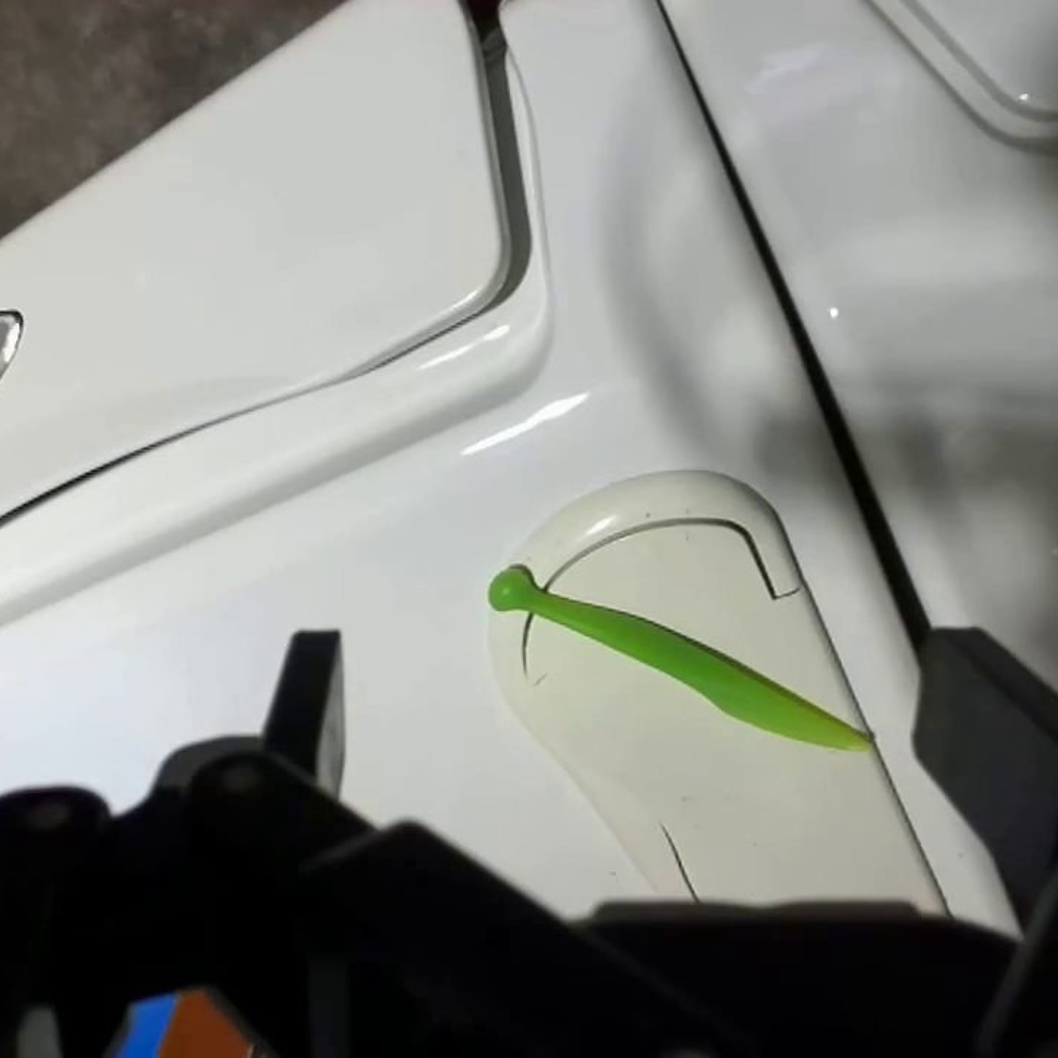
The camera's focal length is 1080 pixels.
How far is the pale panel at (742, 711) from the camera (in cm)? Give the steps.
Real size ≈ 12.7 cm
Endpoints: (575, 784), (842, 669)
Size in pixels = √((842 − 575)² + (784 − 669)²) = 291 px
Distance from the camera = focal length × real size ÷ size in pixels = 1080 × 12.7 ÷ 291 = 47.1 cm
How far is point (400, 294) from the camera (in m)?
0.416
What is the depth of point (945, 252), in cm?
37.6
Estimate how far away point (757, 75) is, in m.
0.385
